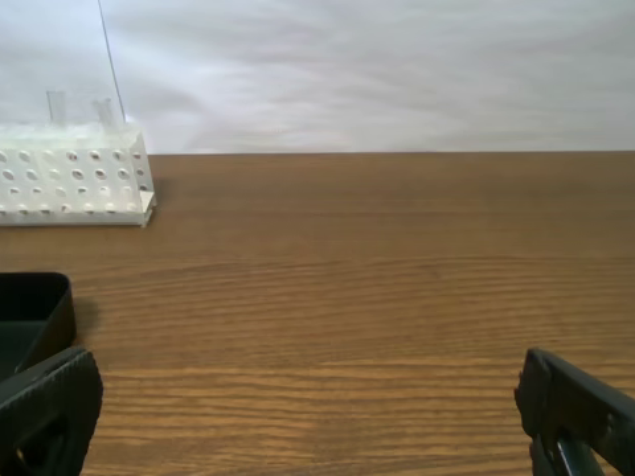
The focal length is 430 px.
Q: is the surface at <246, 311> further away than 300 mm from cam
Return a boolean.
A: true
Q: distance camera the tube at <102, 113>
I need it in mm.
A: 564 mm
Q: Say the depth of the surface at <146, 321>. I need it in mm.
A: 339 mm
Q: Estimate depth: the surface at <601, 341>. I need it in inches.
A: 13.4 in
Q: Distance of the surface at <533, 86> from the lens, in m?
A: 0.601 m
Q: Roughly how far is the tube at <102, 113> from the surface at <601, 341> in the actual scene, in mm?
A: 607 mm
